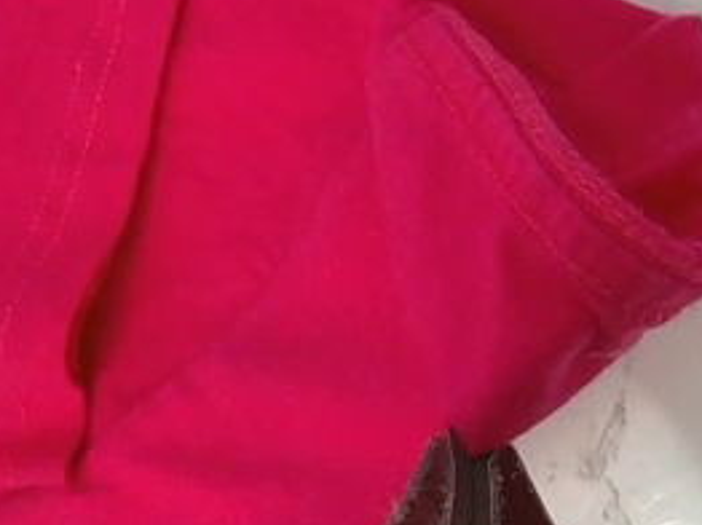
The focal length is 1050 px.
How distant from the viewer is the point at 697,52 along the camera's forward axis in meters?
0.164

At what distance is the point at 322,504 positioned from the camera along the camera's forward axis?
0.680ft

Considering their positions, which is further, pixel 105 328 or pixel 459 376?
pixel 105 328

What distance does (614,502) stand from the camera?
0.179 metres

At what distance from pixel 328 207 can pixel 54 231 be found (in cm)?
6.8

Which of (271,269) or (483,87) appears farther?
(271,269)

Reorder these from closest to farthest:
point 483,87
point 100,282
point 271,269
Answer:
point 483,87, point 271,269, point 100,282

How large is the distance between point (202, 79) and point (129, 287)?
49mm

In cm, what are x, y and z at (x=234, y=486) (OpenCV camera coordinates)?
(-2.4, 4.7, 22.0)

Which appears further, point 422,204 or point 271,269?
point 271,269

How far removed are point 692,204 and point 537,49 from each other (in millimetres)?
41

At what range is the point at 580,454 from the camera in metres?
0.183

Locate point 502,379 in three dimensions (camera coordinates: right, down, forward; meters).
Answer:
(0.025, 0.019, 0.168)

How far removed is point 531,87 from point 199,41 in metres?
0.080

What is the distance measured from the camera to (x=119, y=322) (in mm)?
239

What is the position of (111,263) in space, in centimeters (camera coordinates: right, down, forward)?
(-5.2, 0.1, 23.9)

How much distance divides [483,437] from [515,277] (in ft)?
0.091

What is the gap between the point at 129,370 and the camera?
9.38 inches

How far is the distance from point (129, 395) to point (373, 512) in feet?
0.223

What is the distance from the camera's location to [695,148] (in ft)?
0.525

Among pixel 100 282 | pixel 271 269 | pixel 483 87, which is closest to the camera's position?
pixel 483 87

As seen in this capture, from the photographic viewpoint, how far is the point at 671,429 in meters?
0.173

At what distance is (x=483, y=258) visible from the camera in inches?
6.64
